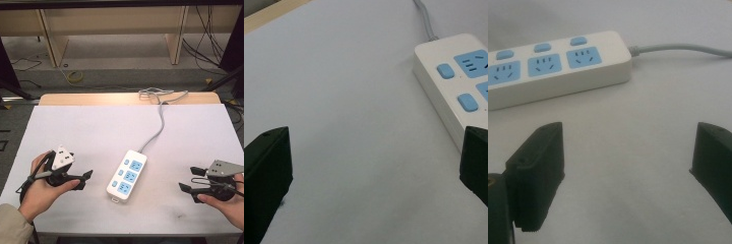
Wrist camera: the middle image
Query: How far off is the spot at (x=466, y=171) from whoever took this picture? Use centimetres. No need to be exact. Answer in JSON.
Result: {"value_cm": 10}
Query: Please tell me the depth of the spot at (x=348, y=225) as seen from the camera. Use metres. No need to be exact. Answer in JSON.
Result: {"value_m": 0.18}
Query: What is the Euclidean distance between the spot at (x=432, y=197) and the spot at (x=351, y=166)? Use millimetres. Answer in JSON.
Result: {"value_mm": 73}
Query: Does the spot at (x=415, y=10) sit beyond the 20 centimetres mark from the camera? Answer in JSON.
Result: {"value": true}
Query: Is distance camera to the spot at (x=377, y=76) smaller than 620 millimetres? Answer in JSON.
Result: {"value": true}
